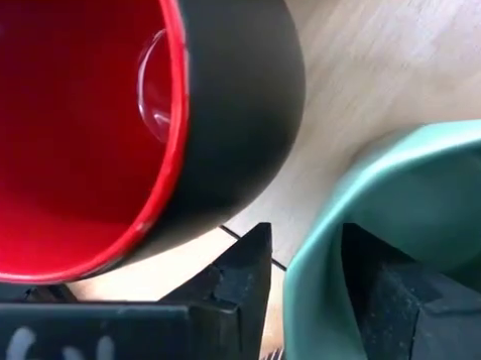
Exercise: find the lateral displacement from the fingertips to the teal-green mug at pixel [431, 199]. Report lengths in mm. Right by 55 mm
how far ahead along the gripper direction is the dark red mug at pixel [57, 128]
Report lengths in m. 0.023 m
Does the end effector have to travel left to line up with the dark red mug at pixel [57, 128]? Yes
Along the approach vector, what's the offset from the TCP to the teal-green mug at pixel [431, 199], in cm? 3.5 cm
